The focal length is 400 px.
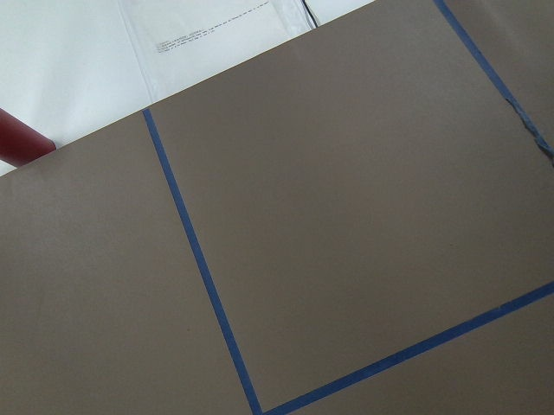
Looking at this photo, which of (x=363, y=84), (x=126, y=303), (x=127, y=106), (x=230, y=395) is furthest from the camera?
(x=127, y=106)

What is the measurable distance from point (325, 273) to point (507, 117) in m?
0.28

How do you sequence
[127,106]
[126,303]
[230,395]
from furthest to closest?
[127,106], [126,303], [230,395]

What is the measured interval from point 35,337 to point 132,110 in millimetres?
365

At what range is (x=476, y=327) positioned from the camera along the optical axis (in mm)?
406

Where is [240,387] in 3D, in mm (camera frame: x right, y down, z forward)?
(-39, 187, 422)

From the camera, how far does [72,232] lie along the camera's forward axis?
1.634 ft

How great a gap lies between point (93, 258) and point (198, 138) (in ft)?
0.63

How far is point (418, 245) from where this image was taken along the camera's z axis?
435mm

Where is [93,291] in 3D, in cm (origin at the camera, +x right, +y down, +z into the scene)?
(-21.7, 9.6, 47.3)

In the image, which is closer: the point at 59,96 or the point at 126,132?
the point at 126,132

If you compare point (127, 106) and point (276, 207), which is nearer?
point (276, 207)

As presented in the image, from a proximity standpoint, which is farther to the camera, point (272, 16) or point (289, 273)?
point (272, 16)

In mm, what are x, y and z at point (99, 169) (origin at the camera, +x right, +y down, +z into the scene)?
(-229, -53, 517)

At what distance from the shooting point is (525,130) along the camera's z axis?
1.481 ft

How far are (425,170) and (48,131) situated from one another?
590mm

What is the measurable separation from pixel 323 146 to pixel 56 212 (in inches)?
13.55

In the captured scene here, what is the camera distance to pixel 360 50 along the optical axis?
0.51 m

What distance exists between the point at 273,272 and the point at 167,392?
171 millimetres

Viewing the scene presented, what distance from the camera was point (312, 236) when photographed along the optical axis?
1.491 ft

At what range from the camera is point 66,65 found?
699 mm

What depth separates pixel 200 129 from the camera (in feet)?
1.68

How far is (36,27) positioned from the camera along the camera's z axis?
73.3 centimetres
